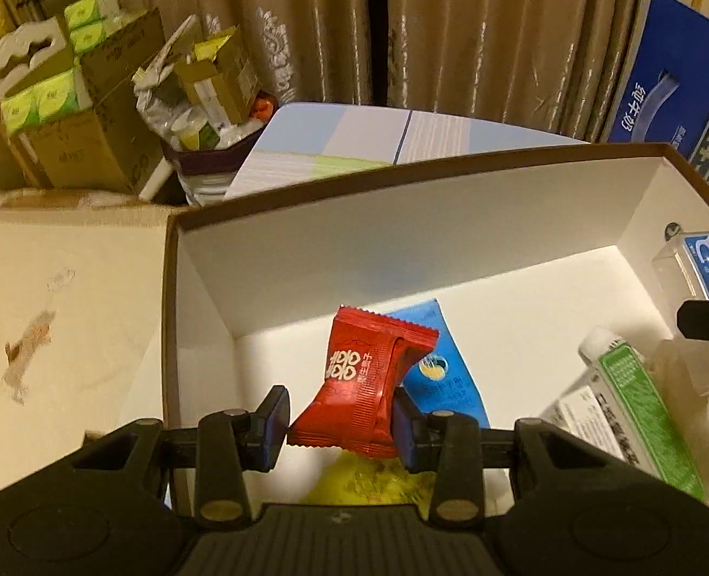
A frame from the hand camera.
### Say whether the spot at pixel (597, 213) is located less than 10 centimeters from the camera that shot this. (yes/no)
No.

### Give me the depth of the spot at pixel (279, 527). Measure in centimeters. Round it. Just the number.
6

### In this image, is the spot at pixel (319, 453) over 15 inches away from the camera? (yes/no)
No.

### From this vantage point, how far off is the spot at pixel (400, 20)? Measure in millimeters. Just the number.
1067

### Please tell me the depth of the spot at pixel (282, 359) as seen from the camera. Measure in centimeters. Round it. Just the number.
26

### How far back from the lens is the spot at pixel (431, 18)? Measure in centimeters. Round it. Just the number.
106

